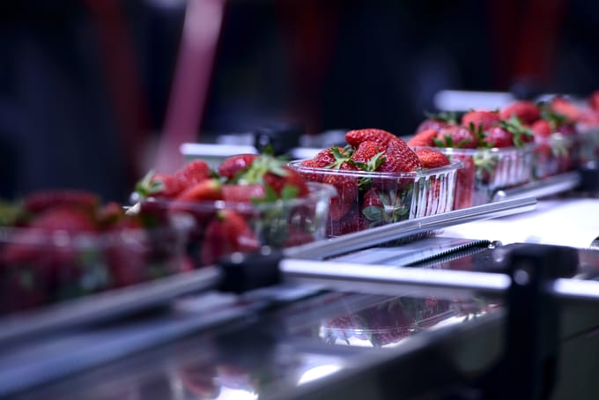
**Question:** Give the depth of the red strawberry at (61, 200) relative to the camera. I need it in cm.
**Answer:** Roughly 109.3 cm.

**Question:** Pixel (223, 304) is how far from the camera (cm)?
**Answer:** Roughly 116.1 cm.

**Question:** How far away from the viewer does pixel (282, 320) sit (cm)?
**Answer:** Roughly 118.2 cm.

